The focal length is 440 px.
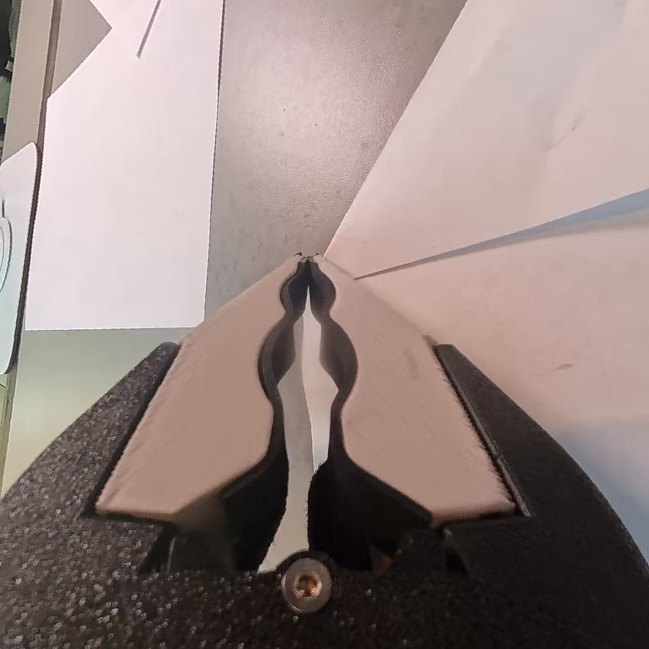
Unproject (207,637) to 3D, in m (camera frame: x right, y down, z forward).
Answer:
(-0.013, 0.034, 0.049)

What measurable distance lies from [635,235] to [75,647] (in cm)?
11.6

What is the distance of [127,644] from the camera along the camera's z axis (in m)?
0.05

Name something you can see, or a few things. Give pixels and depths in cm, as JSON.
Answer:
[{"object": "white paper sheet", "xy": [610, 60], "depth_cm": 9.8}, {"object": "grey tabletop", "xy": [301, 15], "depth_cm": 16.9}]

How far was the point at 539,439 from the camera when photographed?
0.08 meters

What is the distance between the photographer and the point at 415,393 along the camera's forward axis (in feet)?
0.28

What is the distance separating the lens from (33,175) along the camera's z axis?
0.40 meters

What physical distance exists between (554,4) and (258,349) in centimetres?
11.1

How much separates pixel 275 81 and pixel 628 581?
0.19m

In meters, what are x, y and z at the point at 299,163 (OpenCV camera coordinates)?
(-0.010, -0.062, 0.164)

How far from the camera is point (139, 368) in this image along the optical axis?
0.09 meters

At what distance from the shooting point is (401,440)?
0.251ft

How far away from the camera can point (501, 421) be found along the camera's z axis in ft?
0.26

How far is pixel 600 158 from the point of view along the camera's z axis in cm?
9.8
